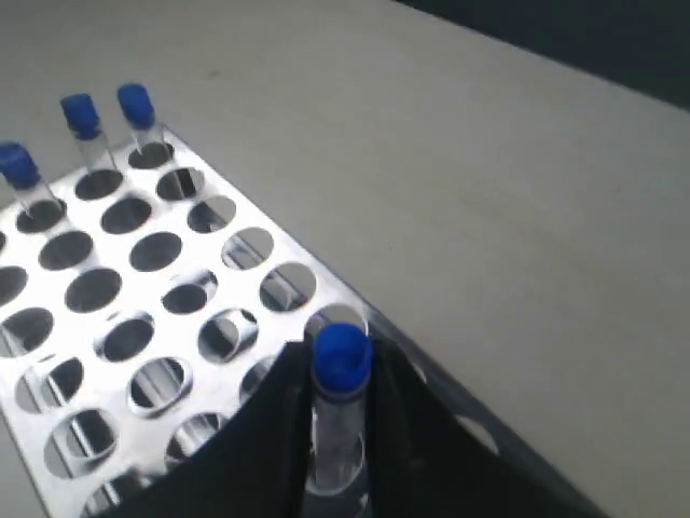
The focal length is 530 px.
> Which is the closer of the two, point x=492, y=194 or point x=244, y=407?
a: point x=492, y=194 b: point x=244, y=407
b
> Could you estimate how far point x=619, y=158 is from the camera?
a: 0.684m b: 0.176m c: 0.347m
c
> Please determine whether point x=388, y=407 is closer to the camera than point x=667, y=168.
a: Yes b: No
a
